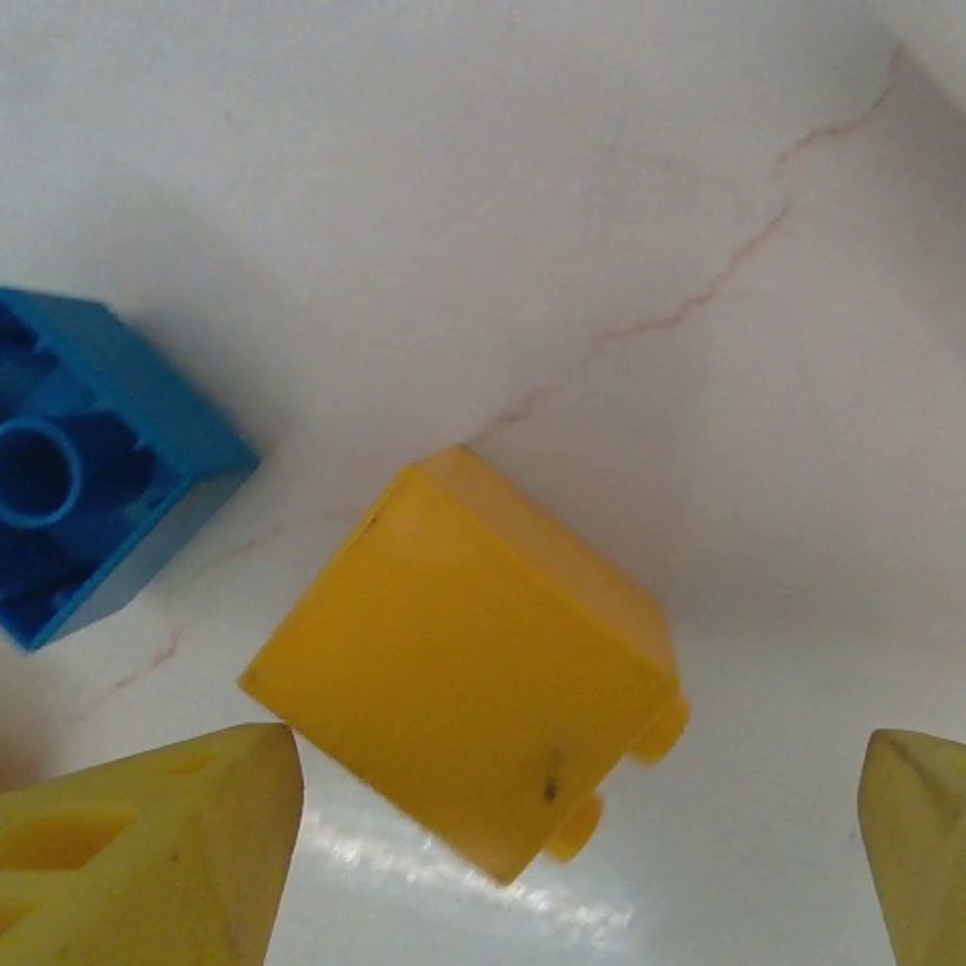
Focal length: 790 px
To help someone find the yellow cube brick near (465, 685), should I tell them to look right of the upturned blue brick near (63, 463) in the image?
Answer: yes
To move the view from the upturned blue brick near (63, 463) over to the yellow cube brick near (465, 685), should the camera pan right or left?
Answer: right
